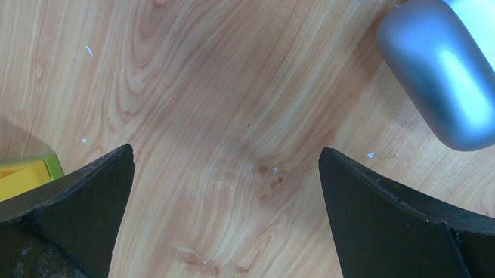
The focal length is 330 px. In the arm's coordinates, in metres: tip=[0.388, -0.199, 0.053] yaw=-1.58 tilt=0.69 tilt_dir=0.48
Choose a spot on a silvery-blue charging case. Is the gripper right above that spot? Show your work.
Silvery-blue charging case: pixel (463, 53)
Going straight down, the gripper lands at: (251, 128)
Gap right in the picture ~ 0.084 m
Gap up in the picture ~ 0.050 m
Picture right, in the arm's axes = (cos(yaw), sin(yaw)) = (cos(-1.58), sin(-1.58)) = (-0.009, -1.000)
Picture up, in the arm's axes = (-sin(yaw), cos(yaw)) = (1.000, -0.009)
Move = gap right * picture right + gap up * picture up = 0.084 * (-0.009, -1.000) + 0.050 * (1.000, -0.009) = (0.049, -0.084) m
New position = tip + move = (0.388, -0.199) + (0.049, -0.084) = (0.437, -0.283) m
Distance to move = sqrt(0.049**2 + (-0.084)**2) = 0.097 m
Lined up (within 0.02 m)? 0.097 >= 0.02, so no
